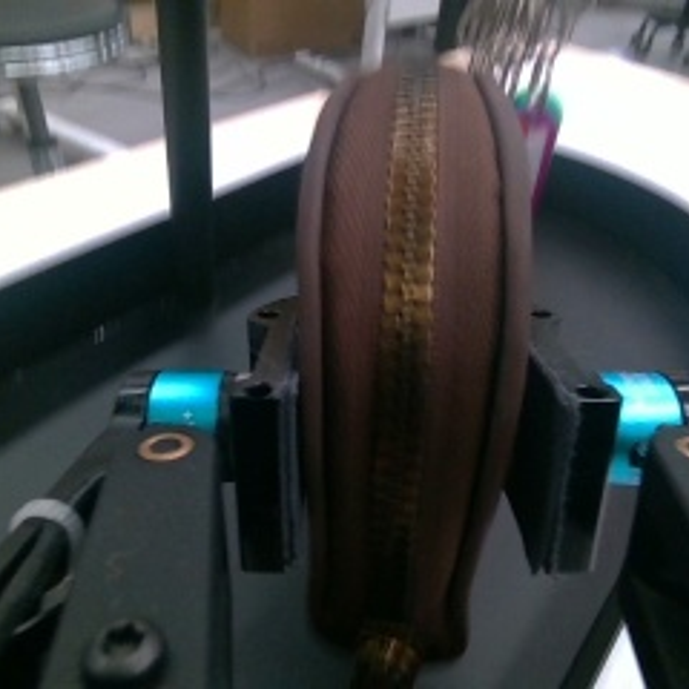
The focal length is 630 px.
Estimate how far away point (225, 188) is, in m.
0.197
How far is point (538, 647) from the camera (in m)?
0.129
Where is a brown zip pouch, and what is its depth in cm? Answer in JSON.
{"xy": [414, 205], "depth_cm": 7.6}
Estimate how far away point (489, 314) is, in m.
0.077
